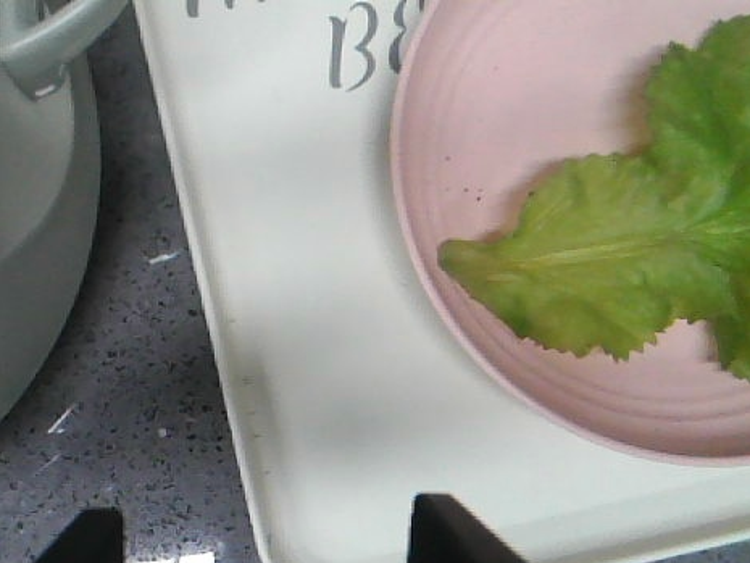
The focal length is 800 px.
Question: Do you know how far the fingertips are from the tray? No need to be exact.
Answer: 15 cm

